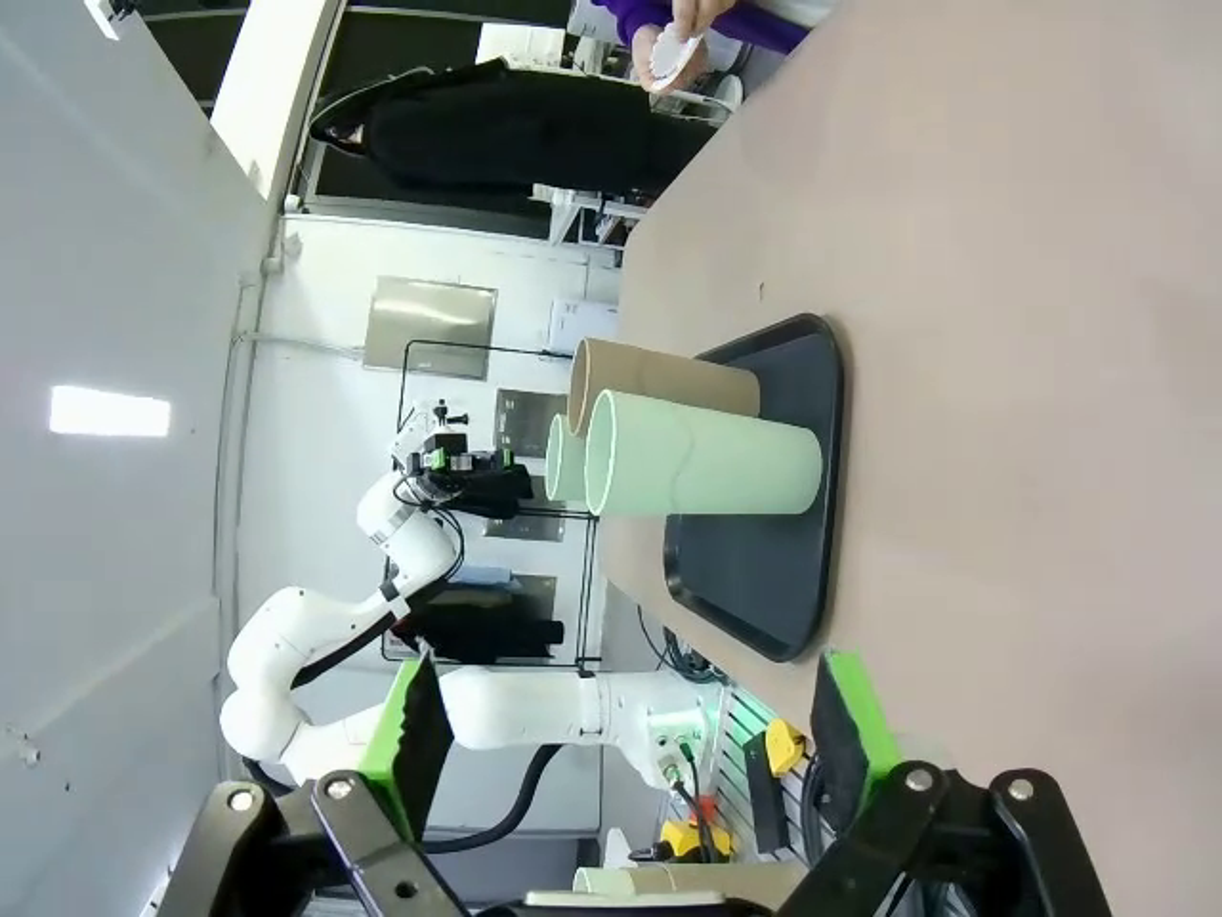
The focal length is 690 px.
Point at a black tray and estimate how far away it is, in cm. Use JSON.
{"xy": [753, 574], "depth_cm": 58.0}
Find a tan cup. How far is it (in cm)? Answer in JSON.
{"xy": [604, 363], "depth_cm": 54.9}
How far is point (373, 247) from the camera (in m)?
4.119
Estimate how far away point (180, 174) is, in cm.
249.9
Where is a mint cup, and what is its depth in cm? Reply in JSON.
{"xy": [659, 457], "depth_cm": 44.4}
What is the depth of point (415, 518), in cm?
104.0
